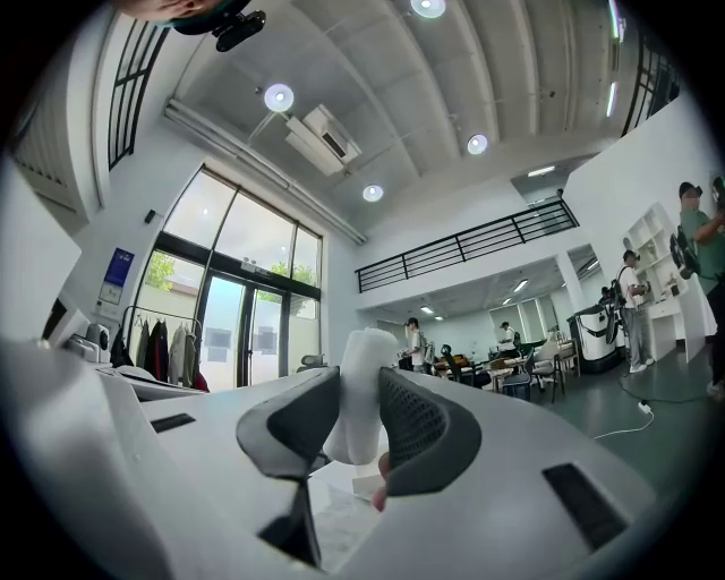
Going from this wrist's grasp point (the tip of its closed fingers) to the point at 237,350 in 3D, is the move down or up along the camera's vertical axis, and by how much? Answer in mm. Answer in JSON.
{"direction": "down", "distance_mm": 1005}

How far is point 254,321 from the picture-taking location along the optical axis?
278.2cm

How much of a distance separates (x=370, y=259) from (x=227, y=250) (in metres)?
3.918

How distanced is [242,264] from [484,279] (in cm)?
494.2

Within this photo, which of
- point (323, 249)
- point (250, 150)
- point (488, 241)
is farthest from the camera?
point (323, 249)

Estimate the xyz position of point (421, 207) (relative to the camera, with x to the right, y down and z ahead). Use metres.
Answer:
(1.748, -2.384, 4.720)

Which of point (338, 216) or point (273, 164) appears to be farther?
point (338, 216)

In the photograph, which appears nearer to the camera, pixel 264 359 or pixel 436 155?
pixel 264 359

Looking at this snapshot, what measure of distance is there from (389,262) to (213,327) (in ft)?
14.574

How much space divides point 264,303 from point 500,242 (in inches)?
209.78

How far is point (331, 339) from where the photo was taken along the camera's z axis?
395.6 centimetres

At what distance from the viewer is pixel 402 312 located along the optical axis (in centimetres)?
619.0

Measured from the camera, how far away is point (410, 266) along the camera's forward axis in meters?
4.547

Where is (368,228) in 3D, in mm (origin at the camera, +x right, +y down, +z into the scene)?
(175, -2040, 5725)

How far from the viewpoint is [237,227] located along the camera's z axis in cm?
286.9

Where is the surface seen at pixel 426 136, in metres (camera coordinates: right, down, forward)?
(1.715, -4.121, 3.617)

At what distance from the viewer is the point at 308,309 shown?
398.1cm

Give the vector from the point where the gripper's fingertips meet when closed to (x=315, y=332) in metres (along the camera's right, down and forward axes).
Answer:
(-1.149, 1.035, 3.844)

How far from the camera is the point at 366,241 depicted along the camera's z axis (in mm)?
5706

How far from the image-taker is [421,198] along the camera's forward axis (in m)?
4.765

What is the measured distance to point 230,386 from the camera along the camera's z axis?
82.28 inches

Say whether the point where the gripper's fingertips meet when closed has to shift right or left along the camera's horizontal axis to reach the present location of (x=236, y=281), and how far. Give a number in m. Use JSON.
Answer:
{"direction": "left", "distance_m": 2.297}

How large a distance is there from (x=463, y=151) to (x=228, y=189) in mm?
6364

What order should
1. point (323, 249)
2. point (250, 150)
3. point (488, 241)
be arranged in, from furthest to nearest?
point (323, 249), point (488, 241), point (250, 150)

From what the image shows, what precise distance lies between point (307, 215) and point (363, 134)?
8.538 ft

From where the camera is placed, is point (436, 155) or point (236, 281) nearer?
point (236, 281)

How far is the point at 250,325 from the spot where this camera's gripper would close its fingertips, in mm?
3341
